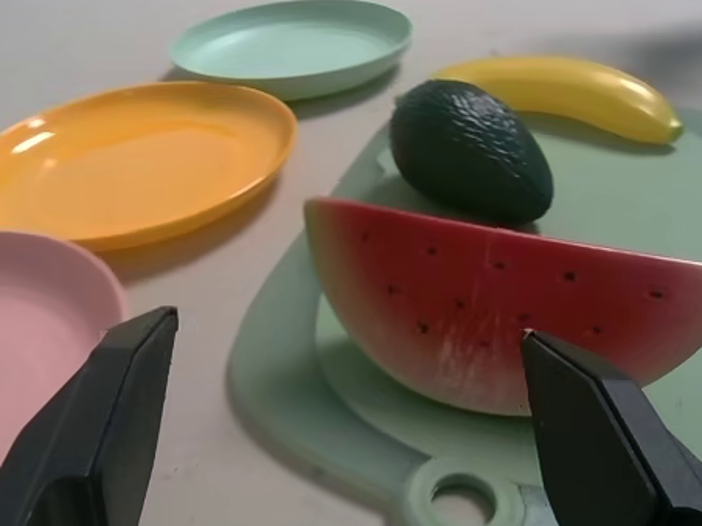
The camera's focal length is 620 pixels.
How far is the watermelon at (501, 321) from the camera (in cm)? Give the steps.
True span ≈ 11.2 cm
Edge pixels: (324, 290), (691, 355)
Apparent span = √((691 − 324)² + (355 − 290)²) = 373 px
Distance = focal length × true span ÷ apparent span = 620 × 11.2 ÷ 373 = 18.6 cm
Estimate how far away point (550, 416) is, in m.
0.112
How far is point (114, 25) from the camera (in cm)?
64.9
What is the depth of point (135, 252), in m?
0.323
